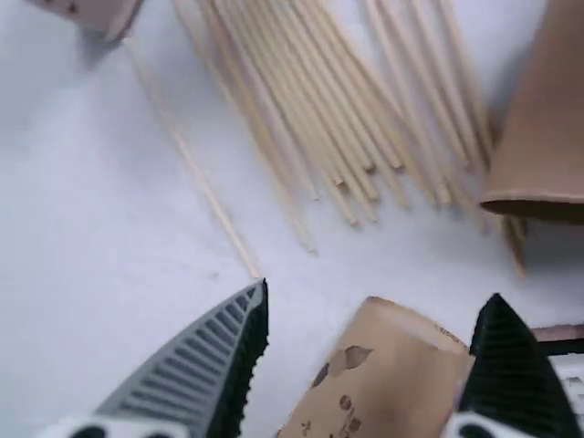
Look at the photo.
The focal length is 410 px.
pixel x=305, y=151 distance from lens (millimetres): 257
pixel x=338, y=164 depth value (millimetres): 245
which nearer pixel x=503, y=30 vs pixel x=119, y=35: pixel x=503, y=30
measured depth of pixel x=432, y=283 (millimetres): 224
sensor-to-pixel x=463, y=167 distance (millimetres): 213
true distance pixel x=514, y=291 to pixel x=305, y=151 (millimetres): 139
distance from camera to pixel x=514, y=291 (millimetres): 205
